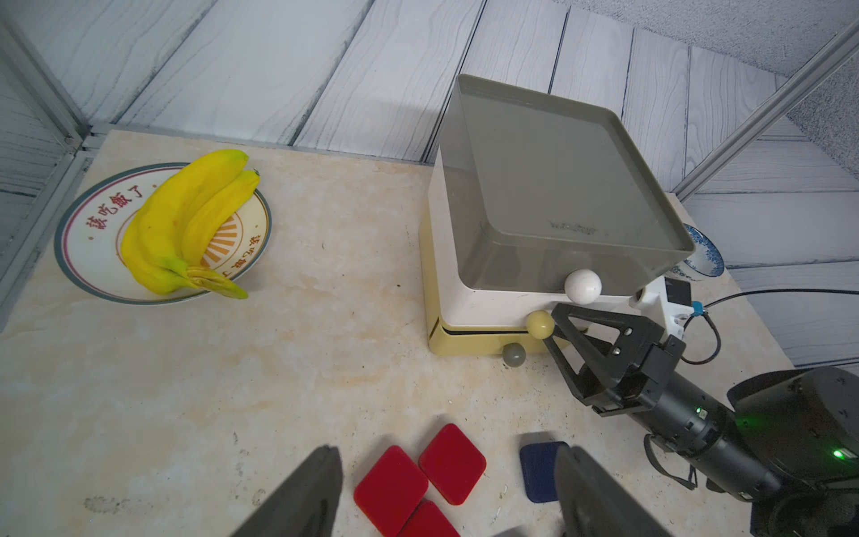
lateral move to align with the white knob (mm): right: 119
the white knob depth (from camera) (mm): 249
